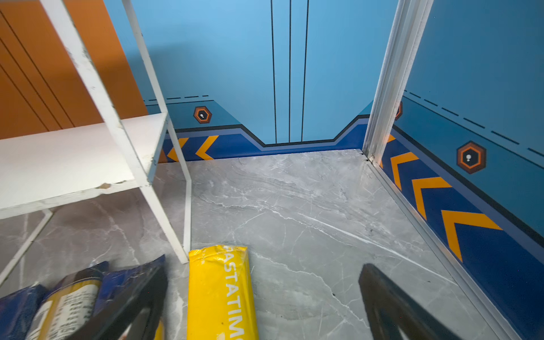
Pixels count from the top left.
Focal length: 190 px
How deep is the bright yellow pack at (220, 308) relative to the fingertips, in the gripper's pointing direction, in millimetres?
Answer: 67 millimetres
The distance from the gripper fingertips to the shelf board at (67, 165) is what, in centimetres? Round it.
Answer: 29 centimetres
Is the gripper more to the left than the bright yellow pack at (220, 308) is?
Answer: no
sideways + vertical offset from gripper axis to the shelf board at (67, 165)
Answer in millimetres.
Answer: left 245 millimetres, then down 21 millimetres
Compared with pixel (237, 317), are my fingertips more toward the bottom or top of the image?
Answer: top
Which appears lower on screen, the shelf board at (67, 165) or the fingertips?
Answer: the fingertips
